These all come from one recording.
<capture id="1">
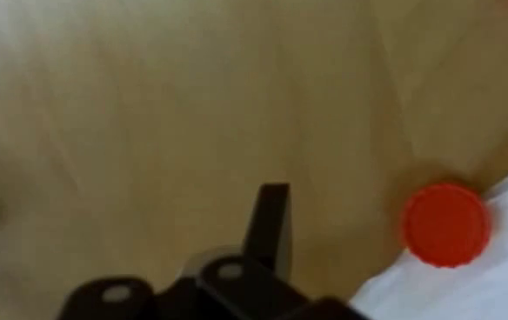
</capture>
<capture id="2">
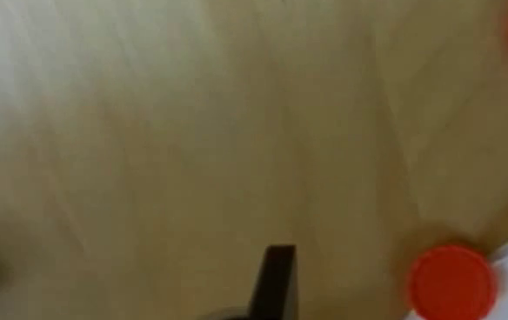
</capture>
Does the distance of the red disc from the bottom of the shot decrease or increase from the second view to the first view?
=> increase
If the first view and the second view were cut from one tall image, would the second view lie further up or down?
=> up
